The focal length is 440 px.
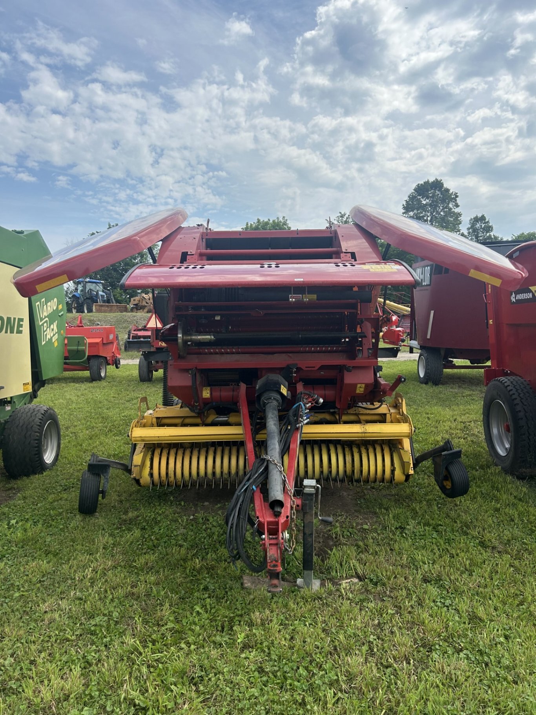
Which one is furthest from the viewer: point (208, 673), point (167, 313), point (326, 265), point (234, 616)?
point (167, 313)

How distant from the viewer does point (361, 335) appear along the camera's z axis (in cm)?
352

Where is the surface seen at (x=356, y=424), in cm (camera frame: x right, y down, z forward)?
(70, 53, 349)

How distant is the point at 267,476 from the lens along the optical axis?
2.62 metres

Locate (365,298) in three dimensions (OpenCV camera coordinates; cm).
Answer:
(75, -45, 341)

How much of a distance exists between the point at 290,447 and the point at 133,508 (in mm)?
1501

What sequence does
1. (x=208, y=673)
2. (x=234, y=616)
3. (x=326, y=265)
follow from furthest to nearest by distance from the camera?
1. (x=326, y=265)
2. (x=234, y=616)
3. (x=208, y=673)

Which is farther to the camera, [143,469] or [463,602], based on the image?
[143,469]

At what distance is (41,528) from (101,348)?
8412 mm

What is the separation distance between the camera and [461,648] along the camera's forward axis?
2.05m

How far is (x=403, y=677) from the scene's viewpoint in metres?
1.87

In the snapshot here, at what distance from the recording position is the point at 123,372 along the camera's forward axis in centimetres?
1313

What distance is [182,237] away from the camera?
13.3 ft

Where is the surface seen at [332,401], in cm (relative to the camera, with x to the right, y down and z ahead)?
(57, 39, 396)

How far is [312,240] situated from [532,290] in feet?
6.74

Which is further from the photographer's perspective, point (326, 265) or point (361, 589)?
point (326, 265)

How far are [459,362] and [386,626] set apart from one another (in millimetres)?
12154

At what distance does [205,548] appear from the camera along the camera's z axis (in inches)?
116

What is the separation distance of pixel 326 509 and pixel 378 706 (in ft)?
6.02

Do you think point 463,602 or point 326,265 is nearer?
point 463,602

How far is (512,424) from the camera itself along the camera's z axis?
3957 mm

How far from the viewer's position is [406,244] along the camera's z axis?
10.1ft

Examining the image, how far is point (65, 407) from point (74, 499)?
432 cm
